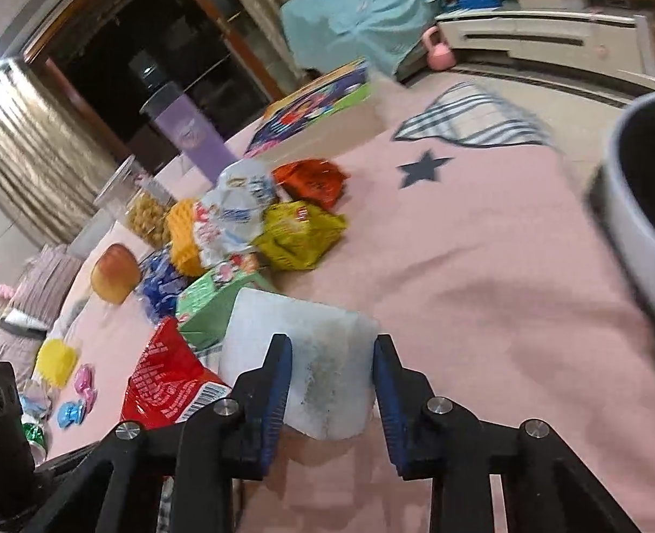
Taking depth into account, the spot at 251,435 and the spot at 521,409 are 10.6 cm apart.
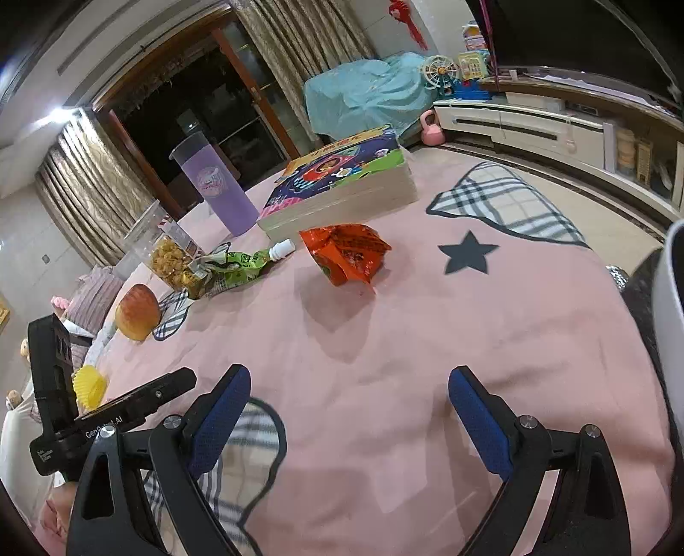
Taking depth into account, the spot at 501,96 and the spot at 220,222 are 144.1 cm apart.
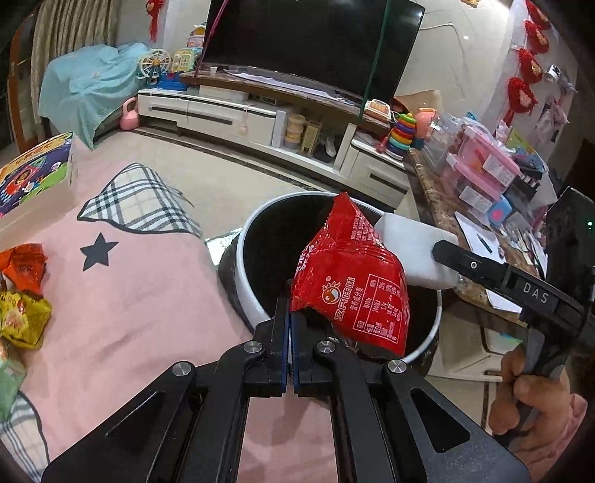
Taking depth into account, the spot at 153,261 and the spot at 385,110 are 117.3 cm apart.
